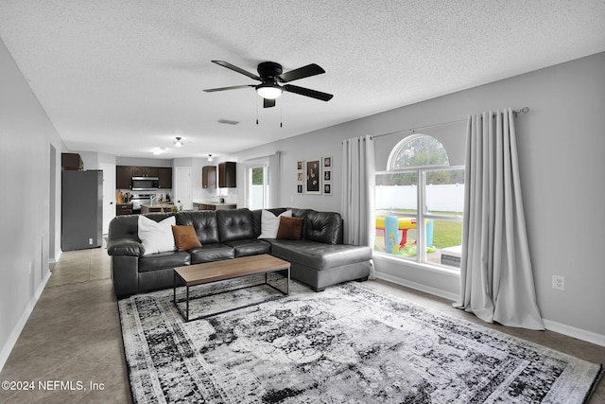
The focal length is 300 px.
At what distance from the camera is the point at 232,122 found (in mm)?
5160

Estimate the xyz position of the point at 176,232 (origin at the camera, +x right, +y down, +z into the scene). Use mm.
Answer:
(-1823, 437, 4324)

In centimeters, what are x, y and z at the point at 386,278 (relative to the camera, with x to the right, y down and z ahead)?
(124, 114, 445)

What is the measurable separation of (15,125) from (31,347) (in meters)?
1.96

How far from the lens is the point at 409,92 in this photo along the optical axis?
360 centimetres

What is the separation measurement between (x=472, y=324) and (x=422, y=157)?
214 cm

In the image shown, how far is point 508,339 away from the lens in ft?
8.68

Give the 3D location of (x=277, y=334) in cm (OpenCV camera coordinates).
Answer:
(-23, 119, 269)

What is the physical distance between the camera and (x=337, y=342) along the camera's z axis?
254cm

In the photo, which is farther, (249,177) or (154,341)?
(249,177)

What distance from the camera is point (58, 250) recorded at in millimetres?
5793

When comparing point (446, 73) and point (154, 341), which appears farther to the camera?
point (446, 73)

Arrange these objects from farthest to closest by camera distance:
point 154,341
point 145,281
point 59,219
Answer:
point 59,219 → point 145,281 → point 154,341

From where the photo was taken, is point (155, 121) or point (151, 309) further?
point (155, 121)

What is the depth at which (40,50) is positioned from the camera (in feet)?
8.25

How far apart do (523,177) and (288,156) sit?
14.6 ft

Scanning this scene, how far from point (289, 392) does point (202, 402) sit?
21.0 inches

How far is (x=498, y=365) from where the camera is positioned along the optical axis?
2227 millimetres

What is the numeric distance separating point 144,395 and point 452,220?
3559 mm

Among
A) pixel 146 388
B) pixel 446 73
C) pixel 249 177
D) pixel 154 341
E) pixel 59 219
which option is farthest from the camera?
pixel 249 177

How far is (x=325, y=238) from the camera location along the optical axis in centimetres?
474

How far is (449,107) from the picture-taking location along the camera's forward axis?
365 cm

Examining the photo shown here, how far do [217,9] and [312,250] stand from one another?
118 inches
